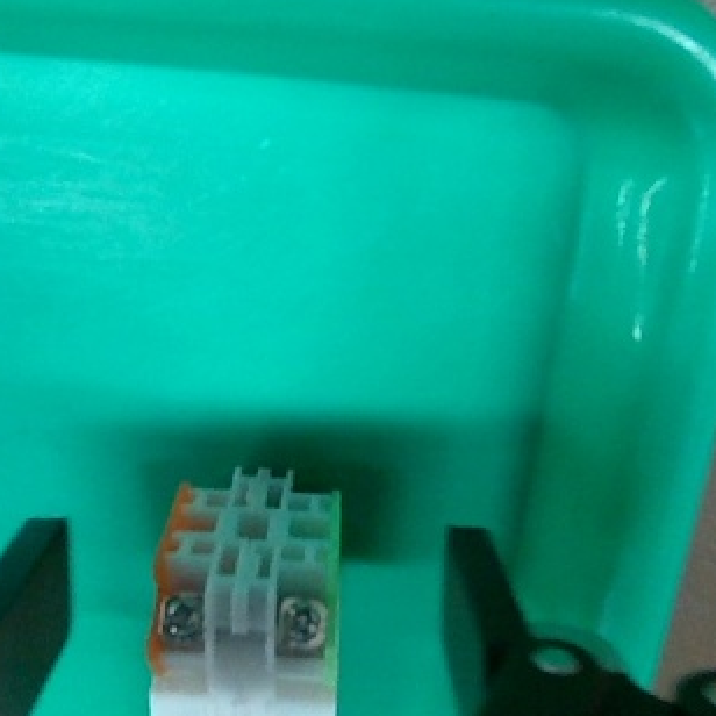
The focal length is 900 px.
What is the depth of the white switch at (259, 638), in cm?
14.0
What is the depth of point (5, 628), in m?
0.126
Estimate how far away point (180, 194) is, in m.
0.152
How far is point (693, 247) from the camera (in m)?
0.128
